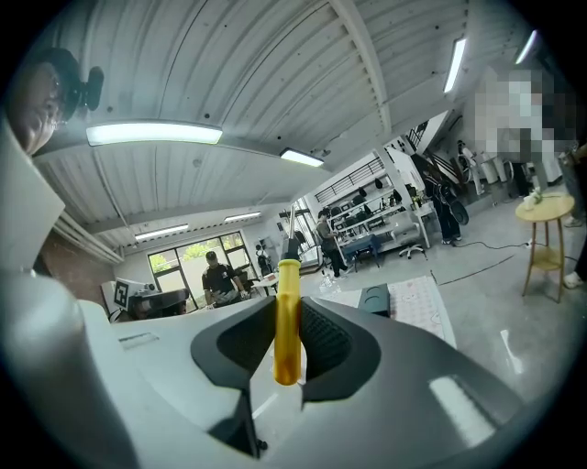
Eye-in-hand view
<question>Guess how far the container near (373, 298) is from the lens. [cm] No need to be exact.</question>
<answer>61cm</answer>
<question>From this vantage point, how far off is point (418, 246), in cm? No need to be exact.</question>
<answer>222cm</answer>
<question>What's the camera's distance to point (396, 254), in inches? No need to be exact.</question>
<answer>105in</answer>
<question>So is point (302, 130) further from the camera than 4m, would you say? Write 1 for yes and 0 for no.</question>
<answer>0</answer>
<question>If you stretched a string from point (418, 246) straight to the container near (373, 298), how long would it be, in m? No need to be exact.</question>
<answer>2.71m</answer>
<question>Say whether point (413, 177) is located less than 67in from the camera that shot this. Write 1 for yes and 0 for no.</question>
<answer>0</answer>
